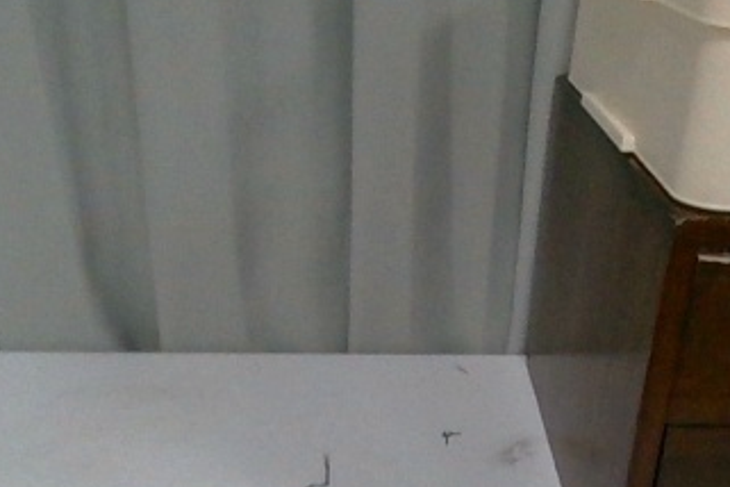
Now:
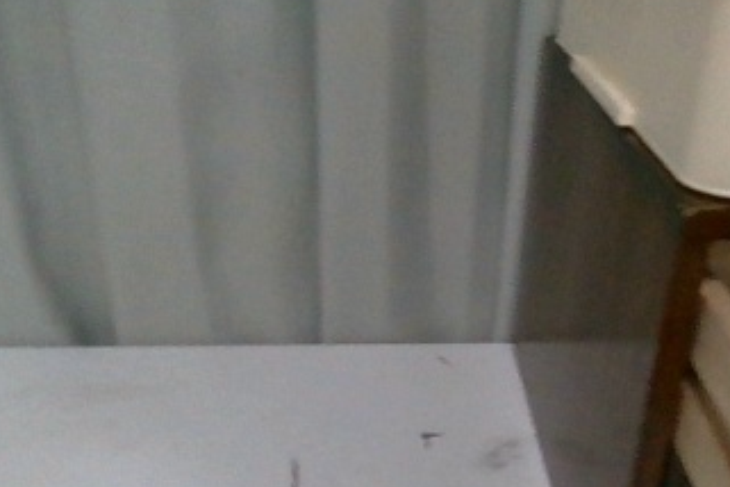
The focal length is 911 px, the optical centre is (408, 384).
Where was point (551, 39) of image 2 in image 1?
[563, 78]
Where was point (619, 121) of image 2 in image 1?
[622, 147]
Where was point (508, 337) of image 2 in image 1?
[521, 350]
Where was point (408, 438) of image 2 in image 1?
[430, 436]
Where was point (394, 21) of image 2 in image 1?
[422, 60]
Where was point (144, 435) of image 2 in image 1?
[188, 431]
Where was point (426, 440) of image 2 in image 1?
[446, 438]
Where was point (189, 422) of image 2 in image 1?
[229, 420]
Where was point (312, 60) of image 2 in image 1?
[348, 94]
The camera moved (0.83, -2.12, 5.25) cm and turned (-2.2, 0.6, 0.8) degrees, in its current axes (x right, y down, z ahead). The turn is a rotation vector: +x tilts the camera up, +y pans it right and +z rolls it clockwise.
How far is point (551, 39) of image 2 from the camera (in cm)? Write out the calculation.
Match in image 1: (563, 78)
Lens distortion: small
Corrected for the turn = (563, 78) rotated by (2.2, -0.6, -0.8) degrees = (551, 37)
Parallax in y = 37 - 39 = -2 px, too small to triangulate
Depth by eye ≈ 51.2 cm
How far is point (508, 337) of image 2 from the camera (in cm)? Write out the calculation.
Match in image 1: (521, 350)
Lens distortion: small
Corrected for the turn = (521, 350) rotated by (2.2, -0.6, -0.8) degrees = (511, 313)
Parallax in y = 313 - 337 = -24 px
Pixels from centre = 313 - 384 = -71 px
Depth = (focal length · move down - pixels from centre · move ahead) / parallax = (911 · (-2.12) - (-71) · 5.25) / (-24) = (-1931.32 - (-372.75)) / (-24) = -1558.57 / (-24) = 64.9 cm
